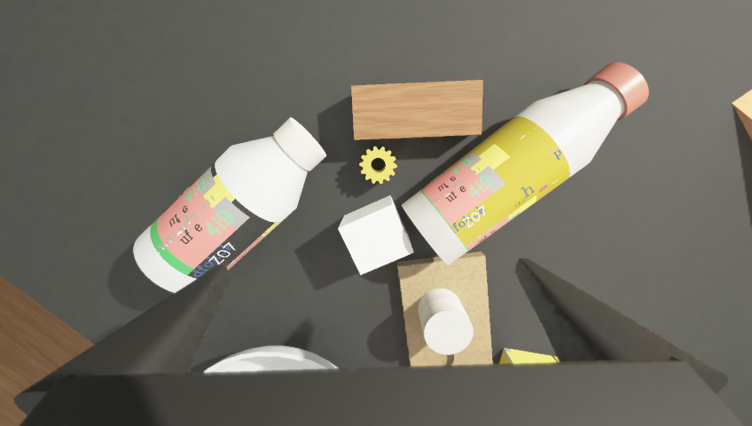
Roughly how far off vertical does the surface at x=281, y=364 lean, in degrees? 86 deg
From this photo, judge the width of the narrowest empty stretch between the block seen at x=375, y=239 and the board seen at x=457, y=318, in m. 0.015 m
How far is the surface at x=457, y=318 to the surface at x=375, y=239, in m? 0.071 m
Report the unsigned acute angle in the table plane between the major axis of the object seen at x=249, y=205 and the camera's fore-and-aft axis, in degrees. 47 deg
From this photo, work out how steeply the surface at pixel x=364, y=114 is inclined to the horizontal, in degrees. 0 deg
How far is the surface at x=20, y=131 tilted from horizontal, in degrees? 0 deg
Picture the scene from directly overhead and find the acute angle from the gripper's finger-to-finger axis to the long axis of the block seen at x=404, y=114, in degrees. 1 deg
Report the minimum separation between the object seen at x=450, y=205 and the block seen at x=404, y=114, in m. 0.005 m
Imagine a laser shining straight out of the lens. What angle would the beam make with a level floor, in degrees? 78 deg
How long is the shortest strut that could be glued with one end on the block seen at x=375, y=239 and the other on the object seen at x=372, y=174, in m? 0.012 m
